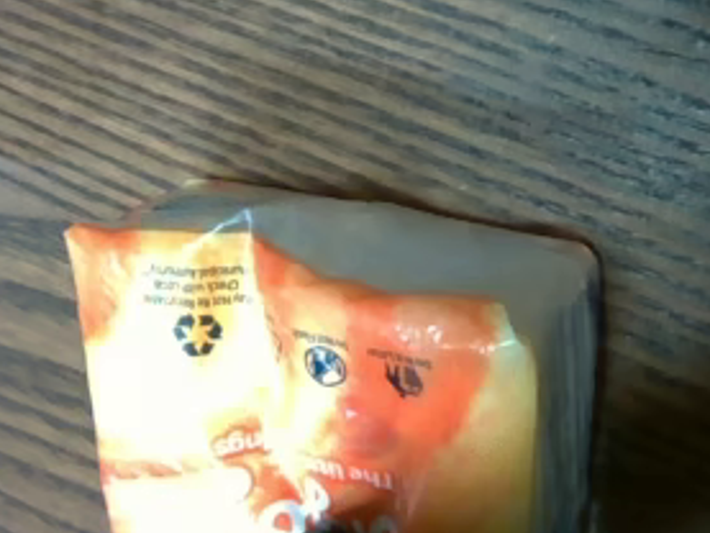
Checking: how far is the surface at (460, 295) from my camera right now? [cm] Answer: 7.7 cm
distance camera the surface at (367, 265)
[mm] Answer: 83 mm
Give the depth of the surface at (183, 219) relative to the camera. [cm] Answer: 9.3 cm
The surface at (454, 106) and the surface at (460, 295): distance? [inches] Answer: 0.9 in
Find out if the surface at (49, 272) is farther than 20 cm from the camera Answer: no
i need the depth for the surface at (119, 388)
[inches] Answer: 3.8 in
